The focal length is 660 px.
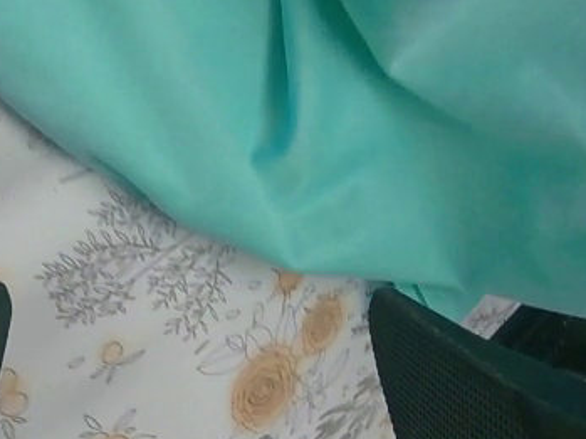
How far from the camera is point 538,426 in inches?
3.23

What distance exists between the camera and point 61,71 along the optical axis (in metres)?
0.18

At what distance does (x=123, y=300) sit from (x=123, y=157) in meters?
0.06

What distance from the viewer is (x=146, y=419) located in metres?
0.25

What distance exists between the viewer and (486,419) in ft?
0.31

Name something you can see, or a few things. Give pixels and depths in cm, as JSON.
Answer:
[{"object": "mint cloth", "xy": [338, 29], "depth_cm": 23.1}]

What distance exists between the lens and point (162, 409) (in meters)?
0.26

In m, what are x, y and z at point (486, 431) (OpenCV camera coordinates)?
(0.026, 0.029, 0.095)

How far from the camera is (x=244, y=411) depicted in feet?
0.96

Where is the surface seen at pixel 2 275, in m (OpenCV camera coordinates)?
(-0.091, 0.017, 0.196)

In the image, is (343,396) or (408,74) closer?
(408,74)

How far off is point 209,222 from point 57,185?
2.13 inches

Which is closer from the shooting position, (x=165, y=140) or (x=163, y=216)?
(x=165, y=140)

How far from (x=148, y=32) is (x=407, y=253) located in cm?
13.6

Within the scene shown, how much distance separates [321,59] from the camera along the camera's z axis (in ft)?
0.76

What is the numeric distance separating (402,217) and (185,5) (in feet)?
0.38

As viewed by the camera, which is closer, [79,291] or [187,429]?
[79,291]

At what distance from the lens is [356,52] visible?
0.768 feet
